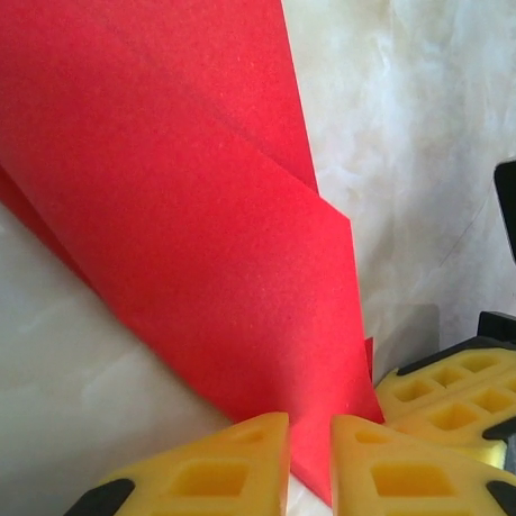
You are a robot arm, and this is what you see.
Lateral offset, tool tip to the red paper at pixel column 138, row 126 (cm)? 2.9cm left
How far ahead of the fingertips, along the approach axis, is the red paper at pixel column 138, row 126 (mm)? approx. 7mm
